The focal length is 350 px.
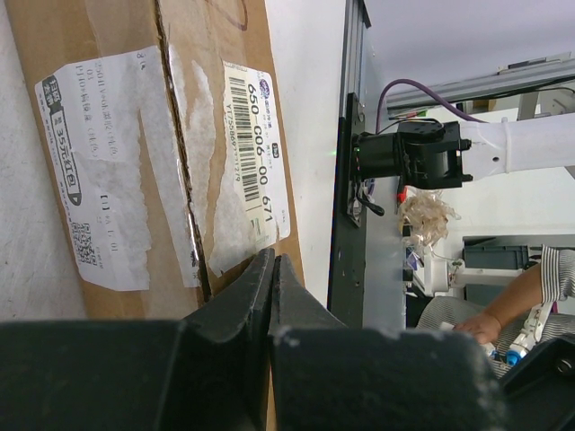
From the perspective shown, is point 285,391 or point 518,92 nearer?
point 285,391

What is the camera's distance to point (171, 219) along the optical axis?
11.2 cm

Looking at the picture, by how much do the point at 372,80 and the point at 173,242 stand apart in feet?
2.140

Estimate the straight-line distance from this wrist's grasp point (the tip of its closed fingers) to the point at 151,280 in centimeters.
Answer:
5.1

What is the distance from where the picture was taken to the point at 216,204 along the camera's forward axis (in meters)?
0.121

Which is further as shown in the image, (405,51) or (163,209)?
(405,51)

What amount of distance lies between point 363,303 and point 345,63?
364 millimetres

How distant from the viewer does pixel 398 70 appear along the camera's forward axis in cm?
75.9

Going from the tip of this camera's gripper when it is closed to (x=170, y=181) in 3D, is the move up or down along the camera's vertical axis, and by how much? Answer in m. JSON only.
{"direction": "up", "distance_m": 0.029}

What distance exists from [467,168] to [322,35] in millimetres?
245

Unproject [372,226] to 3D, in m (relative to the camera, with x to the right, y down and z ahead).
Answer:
(0.153, 0.013, 0.624)

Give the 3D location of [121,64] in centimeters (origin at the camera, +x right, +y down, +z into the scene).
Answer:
(-5.0, -4.8, 10.7)

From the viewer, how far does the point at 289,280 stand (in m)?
0.107

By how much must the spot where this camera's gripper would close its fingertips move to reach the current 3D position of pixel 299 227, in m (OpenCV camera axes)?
(0.019, -0.009, 0.201)

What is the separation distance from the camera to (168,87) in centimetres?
10.4

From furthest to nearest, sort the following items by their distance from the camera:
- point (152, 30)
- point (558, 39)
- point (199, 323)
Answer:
point (558, 39) → point (152, 30) → point (199, 323)

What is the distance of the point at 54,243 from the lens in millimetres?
141

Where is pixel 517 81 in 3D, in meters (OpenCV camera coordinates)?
(0.460, -0.275, 0.694)

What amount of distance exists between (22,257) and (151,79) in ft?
0.280

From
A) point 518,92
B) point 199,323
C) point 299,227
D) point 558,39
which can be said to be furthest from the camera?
point 518,92

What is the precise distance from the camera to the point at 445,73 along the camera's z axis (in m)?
0.748

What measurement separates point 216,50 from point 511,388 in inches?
6.93

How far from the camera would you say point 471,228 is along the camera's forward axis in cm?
217.5

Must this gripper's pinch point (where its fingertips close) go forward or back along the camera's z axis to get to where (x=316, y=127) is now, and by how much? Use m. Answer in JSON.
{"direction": "forward", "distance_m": 0.254}

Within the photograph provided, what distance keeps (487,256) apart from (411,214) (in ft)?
4.548

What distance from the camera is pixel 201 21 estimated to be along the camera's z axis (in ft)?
0.384

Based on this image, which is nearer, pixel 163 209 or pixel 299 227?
pixel 163 209
